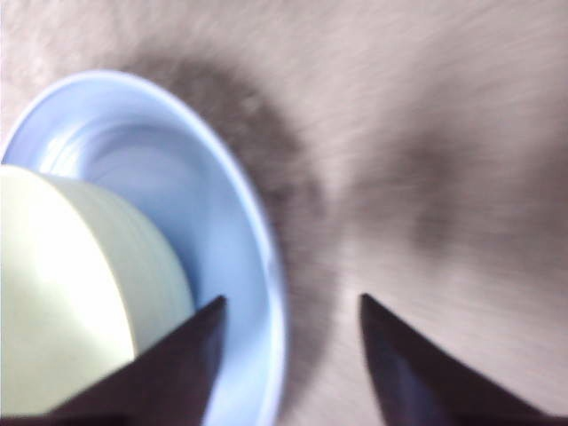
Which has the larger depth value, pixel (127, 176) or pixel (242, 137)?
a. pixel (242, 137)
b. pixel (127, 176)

b

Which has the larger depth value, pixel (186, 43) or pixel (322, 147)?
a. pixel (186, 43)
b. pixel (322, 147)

a

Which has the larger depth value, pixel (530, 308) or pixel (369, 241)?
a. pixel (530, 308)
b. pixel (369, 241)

b

